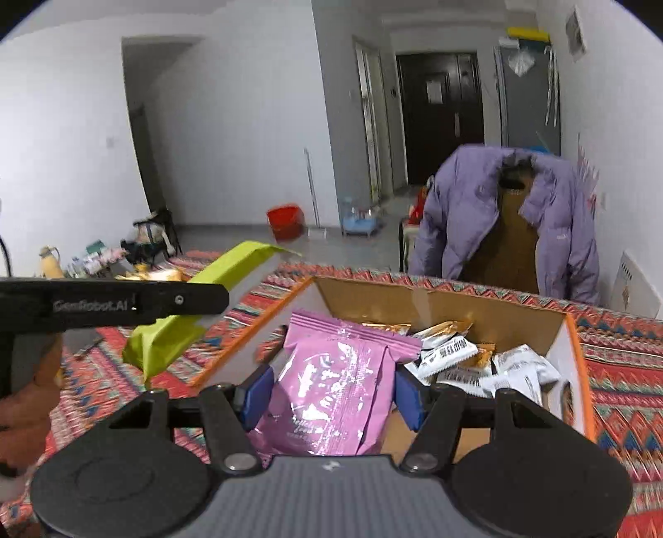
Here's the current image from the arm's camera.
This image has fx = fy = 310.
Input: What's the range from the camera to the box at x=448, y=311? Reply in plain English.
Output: The box at x=448, y=311 sits about 0.34 m away.
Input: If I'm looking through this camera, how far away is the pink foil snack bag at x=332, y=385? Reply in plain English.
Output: Approximately 0.13 m.
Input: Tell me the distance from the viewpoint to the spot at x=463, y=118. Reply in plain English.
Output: The camera is 3.48 m from the spot at x=463, y=118.
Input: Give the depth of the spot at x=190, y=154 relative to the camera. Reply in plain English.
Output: Depth: 3.13 m.
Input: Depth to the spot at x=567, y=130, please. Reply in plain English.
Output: Maybe 1.59 m.
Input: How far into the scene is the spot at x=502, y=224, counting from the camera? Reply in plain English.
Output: It's about 0.89 m away.
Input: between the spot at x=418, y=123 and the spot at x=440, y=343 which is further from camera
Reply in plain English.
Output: The spot at x=418, y=123 is more distant.
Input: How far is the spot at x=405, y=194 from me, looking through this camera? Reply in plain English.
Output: Estimated at 3.96 m.
